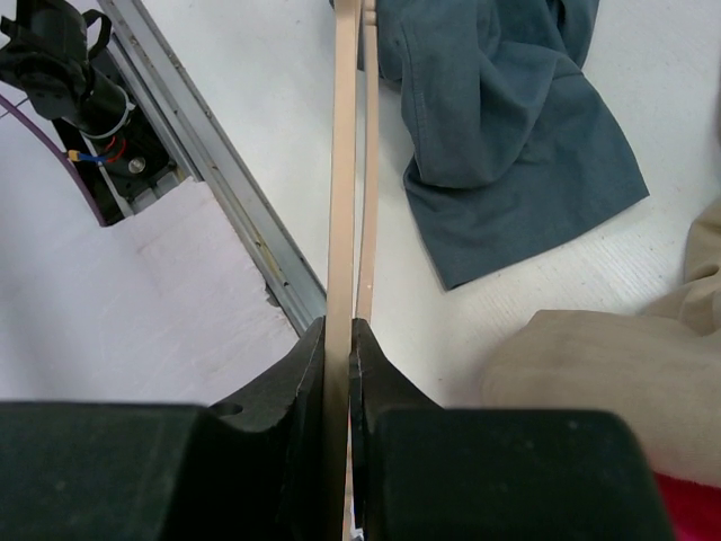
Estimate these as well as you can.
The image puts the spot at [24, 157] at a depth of 52.0cm.
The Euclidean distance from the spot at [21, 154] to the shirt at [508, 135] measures 55.1cm.
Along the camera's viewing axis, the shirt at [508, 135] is 34.8cm out.
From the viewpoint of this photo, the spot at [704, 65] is 38.3cm away.
